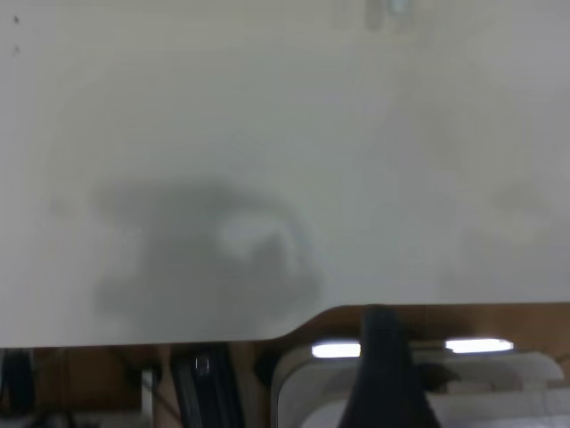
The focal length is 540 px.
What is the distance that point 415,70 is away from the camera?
0.43m

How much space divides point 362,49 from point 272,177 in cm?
12.2

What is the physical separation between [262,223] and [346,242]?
6.6cm

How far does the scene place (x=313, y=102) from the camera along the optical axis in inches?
16.40

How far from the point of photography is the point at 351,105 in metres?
0.42

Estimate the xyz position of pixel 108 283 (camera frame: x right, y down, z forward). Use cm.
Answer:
(-13.2, 4.5, 39.7)

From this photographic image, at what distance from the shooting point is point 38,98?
0.39 metres

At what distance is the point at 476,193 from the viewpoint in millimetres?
433

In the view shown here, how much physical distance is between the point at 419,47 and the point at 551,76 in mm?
111

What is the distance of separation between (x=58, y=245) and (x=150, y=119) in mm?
112

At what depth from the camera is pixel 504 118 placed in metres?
0.44

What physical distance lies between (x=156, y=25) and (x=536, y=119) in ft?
0.99

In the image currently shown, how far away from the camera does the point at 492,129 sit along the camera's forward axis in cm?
43.5

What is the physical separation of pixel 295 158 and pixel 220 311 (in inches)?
5.06

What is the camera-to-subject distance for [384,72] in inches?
16.70

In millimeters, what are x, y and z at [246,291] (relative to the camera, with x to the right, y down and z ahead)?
(-34, 53, 410)

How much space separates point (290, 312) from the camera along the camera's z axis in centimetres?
41.4

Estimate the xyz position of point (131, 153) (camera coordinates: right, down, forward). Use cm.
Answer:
(-11.6, -4.9, 39.9)
